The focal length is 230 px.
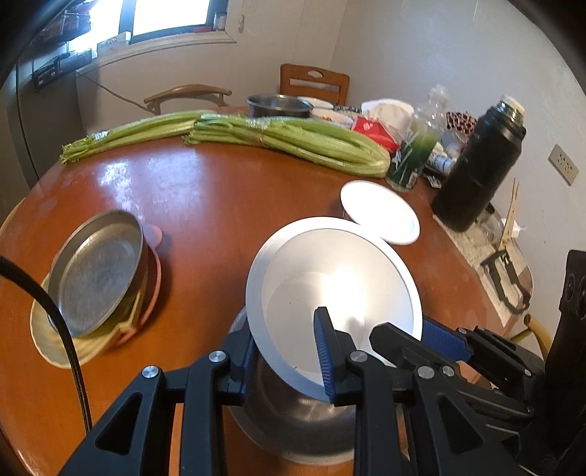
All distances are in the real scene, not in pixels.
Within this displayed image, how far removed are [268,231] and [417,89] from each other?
0.96 metres

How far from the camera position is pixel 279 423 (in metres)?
0.14

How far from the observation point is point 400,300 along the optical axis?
13.2cm

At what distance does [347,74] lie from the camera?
0.95m

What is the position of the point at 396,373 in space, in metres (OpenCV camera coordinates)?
(0.039, 0.044, 0.068)

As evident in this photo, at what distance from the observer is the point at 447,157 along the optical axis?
17.65 inches

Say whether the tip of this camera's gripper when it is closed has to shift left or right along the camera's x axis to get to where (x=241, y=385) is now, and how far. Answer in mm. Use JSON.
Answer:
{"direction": "left", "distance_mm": 17}

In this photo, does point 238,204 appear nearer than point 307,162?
Yes

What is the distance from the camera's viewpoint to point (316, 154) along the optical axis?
0.37 metres

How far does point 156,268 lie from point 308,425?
0.19m

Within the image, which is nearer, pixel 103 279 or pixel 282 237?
pixel 282 237

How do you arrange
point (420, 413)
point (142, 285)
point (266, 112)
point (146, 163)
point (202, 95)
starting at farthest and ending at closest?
point (202, 95) > point (266, 112) > point (146, 163) > point (142, 285) > point (420, 413)

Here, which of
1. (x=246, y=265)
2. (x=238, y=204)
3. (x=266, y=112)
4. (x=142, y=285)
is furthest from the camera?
(x=266, y=112)

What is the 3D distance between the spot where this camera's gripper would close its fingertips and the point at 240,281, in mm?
104

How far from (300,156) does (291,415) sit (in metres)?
0.39

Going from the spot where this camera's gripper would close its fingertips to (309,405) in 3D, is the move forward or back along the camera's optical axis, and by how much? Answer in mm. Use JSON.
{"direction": "forward", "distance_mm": 27}

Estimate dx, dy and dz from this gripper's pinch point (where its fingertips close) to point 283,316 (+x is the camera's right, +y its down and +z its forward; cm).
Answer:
(-0.4, 0.3, 0.4)

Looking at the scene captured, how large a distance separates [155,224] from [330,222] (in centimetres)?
22.2

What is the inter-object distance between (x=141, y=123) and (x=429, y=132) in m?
0.57

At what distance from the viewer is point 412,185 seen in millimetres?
377

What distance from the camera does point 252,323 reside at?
94 mm

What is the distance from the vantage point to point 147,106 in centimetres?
84.9

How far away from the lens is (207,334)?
18.1 centimetres

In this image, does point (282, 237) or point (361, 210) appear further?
point (361, 210)

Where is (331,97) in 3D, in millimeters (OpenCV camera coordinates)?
(229, -892, 1028)

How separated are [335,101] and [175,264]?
1271 millimetres

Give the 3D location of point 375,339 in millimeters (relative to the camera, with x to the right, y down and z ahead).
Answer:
(46, 46, 111)
